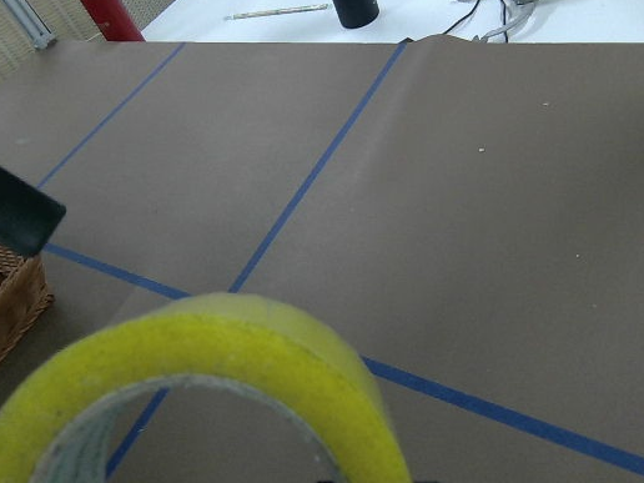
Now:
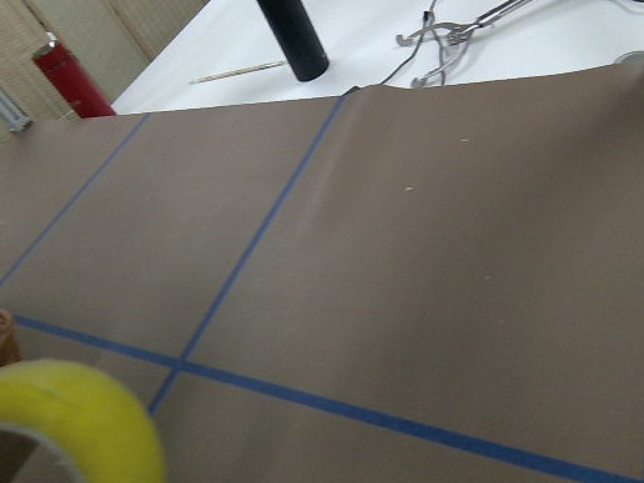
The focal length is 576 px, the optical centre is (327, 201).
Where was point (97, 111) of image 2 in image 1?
[127, 36]
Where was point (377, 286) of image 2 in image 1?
[443, 249]
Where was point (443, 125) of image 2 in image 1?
[520, 86]
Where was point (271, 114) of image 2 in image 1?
[323, 56]
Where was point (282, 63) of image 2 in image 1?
[326, 6]
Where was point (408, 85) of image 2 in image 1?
[466, 43]
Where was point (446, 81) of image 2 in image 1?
[511, 42]
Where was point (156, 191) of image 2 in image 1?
[194, 125]
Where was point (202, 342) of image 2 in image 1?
[245, 288]
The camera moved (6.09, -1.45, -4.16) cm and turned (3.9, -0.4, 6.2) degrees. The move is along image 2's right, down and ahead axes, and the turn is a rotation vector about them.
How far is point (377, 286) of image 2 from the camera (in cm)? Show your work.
Match in image 1: (443, 249)
Lens distortion: small
Corrected for the turn = (443, 249) rotated by (-3.9, 0.4, -6.2) degrees = (455, 276)
Disparity in x = 455 - 377 = 78 px
Pixels from centre = 455 - 327 = 128 px
Depth = (focal length * move right - pixels from centre * move ahead) / disparity = (576 * 6.09 - 128 * (-4.16)) / 78 = (3507.84 - (-532.48)) / 78 = 4040.32 / 78 = 51.8 cm
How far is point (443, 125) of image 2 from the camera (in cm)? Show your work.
Match in image 1: (520, 86)
Lens distortion: small
Corrected for the turn = (520, 86) rotated by (-3.9, 0.4, -6.2) degrees = (511, 106)
Disparity in x = 511 - 443 = 68 px
Pixels from centre = 511 - 327 = 184 px
Depth = (focal length * move right - pixels from centre * move ahead) / disparity = (576 * 6.09 - 184 * (-4.16)) / 68 = (3507.84 - (-765.44)) / 68 = 4273.28 / 68 = 62.8 cm
